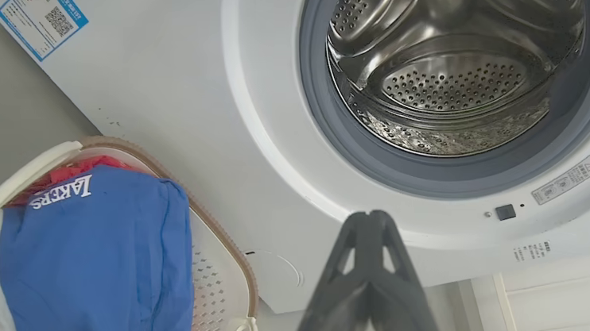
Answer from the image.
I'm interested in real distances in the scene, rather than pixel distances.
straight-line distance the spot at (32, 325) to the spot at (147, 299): 4.2 inches
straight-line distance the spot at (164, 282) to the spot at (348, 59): 22.5 inches
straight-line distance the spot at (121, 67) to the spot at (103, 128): 4.4 inches
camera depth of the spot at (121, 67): 20.4 inches
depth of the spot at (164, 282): 19.1 inches
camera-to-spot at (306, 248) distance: 23.7 inches
